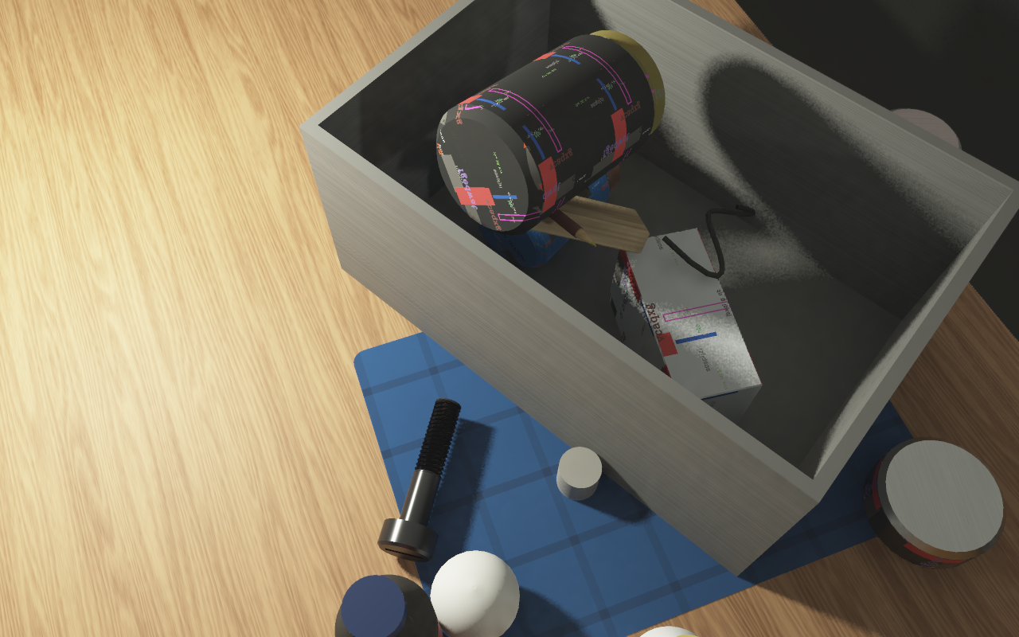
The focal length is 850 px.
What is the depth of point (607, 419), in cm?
54.0
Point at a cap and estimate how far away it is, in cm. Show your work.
Pixel: (579, 473)
Edges: (572, 499), (585, 447)
Size in the image = √((585 − 572)² + (499 − 447)²) = 54 px
Physical size ≈ 3.7 cm
Distance from the camera = focal length × physical size ÷ size in the image = 850 × 3.7 ÷ 54 = 58.2 cm
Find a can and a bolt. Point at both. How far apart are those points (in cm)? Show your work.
Can: pixel (934, 503), depth ≈ 57.0 cm
Bolt: pixel (422, 490), depth ≈ 57.6 cm
Offset across the image ≈ 34.2 cm
Depth offset = 57.6 − 57.0 = 0.6 cm
Distance = √(offset across the image² + depth offset²) = √(34.2² + 0.6²) = 34.2 cm
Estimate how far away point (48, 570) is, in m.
0.58
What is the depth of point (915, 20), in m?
1.03
